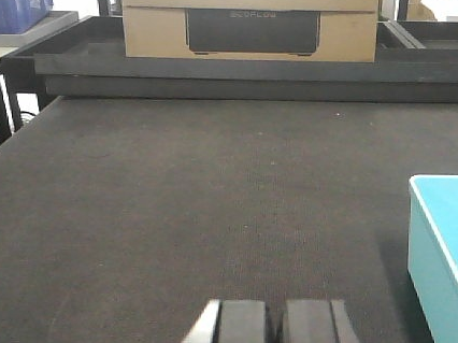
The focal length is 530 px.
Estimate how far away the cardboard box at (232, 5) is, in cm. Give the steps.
Physical size ≈ 43.5 cm
Edge pixels: (124, 5), (377, 5)
Size in pixels = 377 - 124 = 253 px
Depth = focal length * physical size / size in pixels = 530 * 43.5 / 253 = 91.1 cm
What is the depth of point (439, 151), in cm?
79.0
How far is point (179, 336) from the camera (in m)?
0.447
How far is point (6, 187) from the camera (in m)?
0.670
